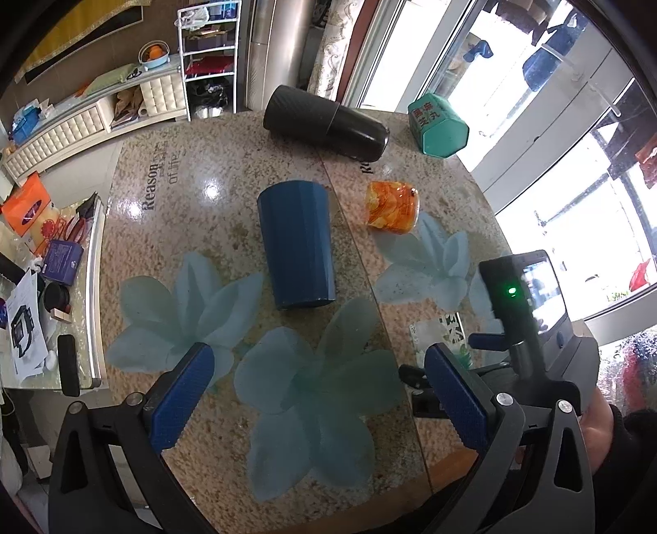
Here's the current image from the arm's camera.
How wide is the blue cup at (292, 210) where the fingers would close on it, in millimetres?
It measures about 63 millimetres.
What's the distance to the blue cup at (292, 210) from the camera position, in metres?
Estimated at 0.228 metres.
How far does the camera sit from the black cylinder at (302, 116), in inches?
11.7 inches.
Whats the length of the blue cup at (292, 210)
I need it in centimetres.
My estimate is 12.0 centimetres.
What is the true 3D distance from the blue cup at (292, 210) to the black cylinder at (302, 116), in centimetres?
Straight line: 17.2 centimetres.
